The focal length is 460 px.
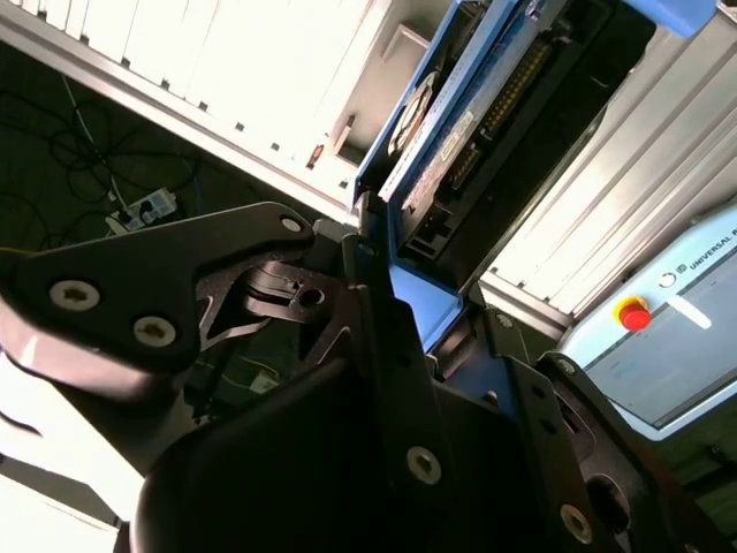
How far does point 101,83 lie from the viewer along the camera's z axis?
44.1 cm

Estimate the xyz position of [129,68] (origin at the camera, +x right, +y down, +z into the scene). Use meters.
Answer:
(-0.230, -0.199, 0.437)

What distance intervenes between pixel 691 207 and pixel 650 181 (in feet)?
0.195

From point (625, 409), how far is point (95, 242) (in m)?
0.658

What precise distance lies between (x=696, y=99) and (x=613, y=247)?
0.162 m

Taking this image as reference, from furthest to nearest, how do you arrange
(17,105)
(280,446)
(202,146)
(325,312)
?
(17,105), (202,146), (325,312), (280,446)

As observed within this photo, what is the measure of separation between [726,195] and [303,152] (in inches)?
17.52

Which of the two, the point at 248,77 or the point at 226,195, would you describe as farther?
the point at 226,195

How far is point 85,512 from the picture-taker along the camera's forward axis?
1.067ft

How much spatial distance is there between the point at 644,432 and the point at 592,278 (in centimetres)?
24.3

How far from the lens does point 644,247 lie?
507mm

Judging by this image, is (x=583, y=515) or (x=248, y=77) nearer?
(x=583, y=515)

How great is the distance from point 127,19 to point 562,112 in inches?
17.59

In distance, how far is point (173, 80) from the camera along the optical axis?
43.9cm

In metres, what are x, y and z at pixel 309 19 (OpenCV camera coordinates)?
(-0.052, -0.230, 0.408)

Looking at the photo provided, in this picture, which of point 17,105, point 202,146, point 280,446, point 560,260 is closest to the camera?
point 280,446

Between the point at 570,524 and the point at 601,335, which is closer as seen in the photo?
the point at 570,524

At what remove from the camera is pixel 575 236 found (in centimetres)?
50.4

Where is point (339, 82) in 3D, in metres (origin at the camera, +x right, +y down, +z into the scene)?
(-0.027, -0.183, 0.434)

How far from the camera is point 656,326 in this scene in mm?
517

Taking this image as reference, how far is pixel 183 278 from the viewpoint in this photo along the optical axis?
0.081 meters

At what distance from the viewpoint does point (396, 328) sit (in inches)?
3.59

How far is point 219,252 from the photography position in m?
0.091
